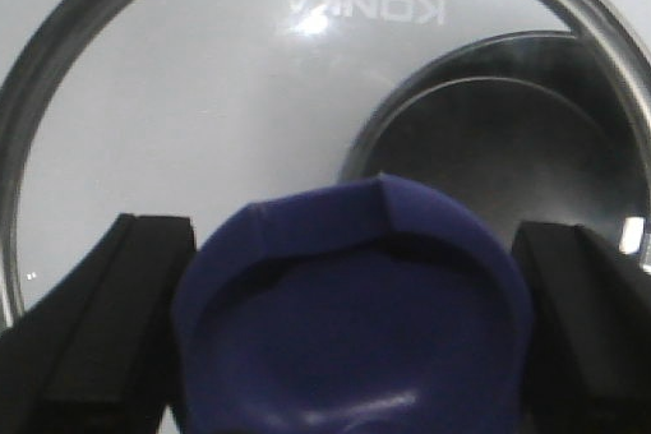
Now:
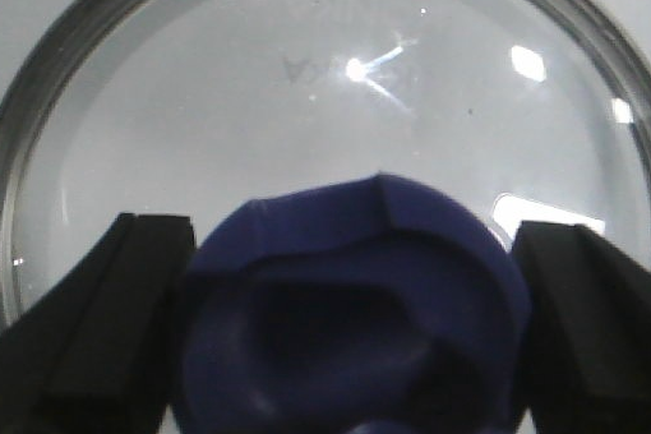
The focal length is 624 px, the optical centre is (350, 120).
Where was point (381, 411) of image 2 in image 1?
moved
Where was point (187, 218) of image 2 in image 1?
on the gripper
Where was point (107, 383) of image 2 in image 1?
on the gripper
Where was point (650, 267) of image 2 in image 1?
hidden
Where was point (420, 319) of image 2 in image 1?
moved
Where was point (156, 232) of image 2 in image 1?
on the gripper
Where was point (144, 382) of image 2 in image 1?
on the gripper
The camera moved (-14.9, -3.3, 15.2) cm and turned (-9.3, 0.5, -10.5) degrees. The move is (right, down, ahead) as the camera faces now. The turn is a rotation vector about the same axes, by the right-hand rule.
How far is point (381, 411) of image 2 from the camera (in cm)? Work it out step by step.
Same point in image 1: it moved, so can't triangulate
Depth ≈ 8.6 cm
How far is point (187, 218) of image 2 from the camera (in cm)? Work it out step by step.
Same point in image 1: it moves with the camera, so can't triangulate
Depth ≈ 10.3 cm
